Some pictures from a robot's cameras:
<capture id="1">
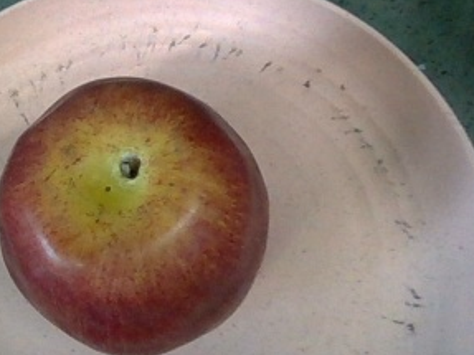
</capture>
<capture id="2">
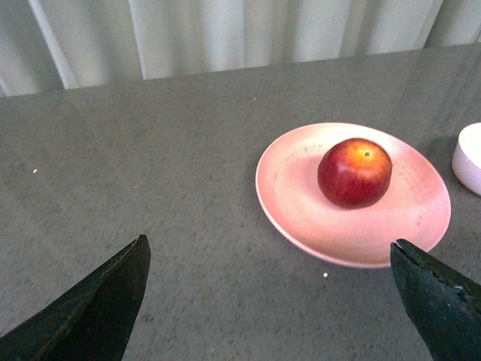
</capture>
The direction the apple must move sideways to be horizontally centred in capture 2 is left.
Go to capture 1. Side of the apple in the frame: left.
